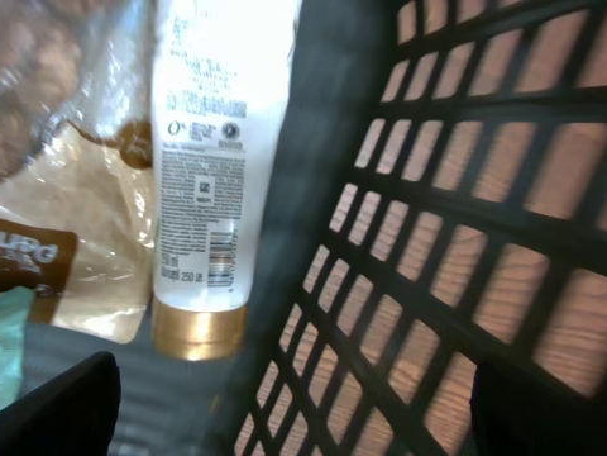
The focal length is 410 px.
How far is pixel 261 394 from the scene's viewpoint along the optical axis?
9.65 inches

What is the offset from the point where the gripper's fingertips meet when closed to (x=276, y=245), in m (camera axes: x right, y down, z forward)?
(-0.012, -0.024, 0.143)

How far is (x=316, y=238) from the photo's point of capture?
0.785ft

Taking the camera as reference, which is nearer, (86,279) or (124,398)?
(86,279)

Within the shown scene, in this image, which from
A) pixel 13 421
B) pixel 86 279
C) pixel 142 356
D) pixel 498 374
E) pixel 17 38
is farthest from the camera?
pixel 142 356

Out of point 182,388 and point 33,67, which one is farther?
point 182,388

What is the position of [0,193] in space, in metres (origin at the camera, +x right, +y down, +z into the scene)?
(-0.138, -0.016, 0.181)

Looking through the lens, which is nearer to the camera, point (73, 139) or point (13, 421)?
point (13, 421)

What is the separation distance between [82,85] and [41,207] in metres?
0.059

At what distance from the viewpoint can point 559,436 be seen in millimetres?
67

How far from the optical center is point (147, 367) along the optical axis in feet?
0.769

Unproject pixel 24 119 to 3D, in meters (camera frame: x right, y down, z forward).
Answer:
(-0.125, -0.048, 0.179)

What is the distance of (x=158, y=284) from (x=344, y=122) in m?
0.130

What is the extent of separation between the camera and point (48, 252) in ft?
0.625

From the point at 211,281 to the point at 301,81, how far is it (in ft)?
0.376

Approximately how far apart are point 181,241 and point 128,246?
0.041 metres

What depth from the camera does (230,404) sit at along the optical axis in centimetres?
25.0

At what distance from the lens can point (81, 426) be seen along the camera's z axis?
7.8cm

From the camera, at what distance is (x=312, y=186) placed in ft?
0.768

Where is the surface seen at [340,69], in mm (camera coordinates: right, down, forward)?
(20, -85, 221)

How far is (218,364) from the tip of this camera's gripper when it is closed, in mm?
162

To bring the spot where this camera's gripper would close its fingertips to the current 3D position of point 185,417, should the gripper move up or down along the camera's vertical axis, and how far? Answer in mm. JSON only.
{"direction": "down", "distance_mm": 81}

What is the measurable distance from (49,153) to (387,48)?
0.569ft

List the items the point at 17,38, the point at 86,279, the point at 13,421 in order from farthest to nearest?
the point at 86,279, the point at 17,38, the point at 13,421

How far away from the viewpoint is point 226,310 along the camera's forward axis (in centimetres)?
19.5

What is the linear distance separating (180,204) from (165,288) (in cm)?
4.1

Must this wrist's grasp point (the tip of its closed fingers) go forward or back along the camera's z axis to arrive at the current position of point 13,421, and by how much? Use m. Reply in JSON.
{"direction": "back", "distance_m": 0.035}
